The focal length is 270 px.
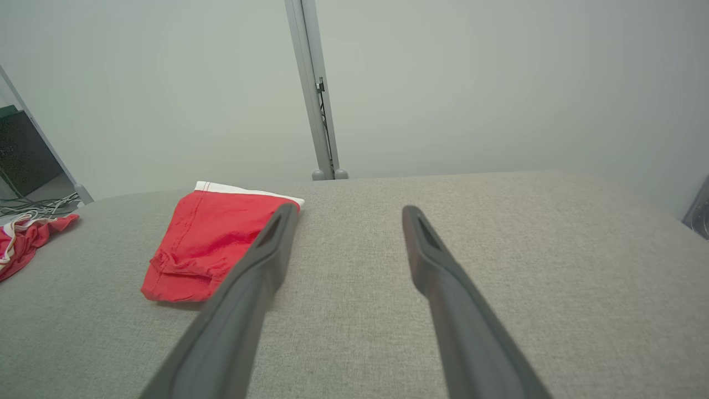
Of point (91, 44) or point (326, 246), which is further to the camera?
point (91, 44)

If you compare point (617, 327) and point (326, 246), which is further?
point (326, 246)

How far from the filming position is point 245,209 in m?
0.34

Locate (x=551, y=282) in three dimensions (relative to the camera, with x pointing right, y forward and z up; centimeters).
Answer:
(19.3, 25.5, -8.4)

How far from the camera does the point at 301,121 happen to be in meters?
0.74

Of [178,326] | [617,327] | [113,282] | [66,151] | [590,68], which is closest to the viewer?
[617,327]

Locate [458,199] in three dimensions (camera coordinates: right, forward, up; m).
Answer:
(0.155, 0.393, -0.006)

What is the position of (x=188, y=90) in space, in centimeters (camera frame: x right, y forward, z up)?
(-45.5, 73.9, 29.2)

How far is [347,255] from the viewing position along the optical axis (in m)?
0.31

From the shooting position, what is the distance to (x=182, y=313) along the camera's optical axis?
0.27 metres

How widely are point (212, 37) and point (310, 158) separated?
1.266 feet

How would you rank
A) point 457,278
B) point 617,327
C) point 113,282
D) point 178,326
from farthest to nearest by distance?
1. point 113,282
2. point 178,326
3. point 617,327
4. point 457,278

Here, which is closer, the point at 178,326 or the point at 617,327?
the point at 617,327

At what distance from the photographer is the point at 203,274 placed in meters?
0.27

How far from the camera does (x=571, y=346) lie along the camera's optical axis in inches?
8.05

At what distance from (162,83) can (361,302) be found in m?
0.83

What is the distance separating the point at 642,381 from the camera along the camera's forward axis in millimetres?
175

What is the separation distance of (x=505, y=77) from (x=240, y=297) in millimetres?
728

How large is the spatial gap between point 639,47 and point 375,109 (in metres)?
0.58

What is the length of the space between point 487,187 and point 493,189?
10mm

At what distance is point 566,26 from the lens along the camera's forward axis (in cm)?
54.1

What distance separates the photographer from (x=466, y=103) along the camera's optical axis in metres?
0.66

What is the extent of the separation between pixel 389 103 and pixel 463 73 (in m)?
0.18
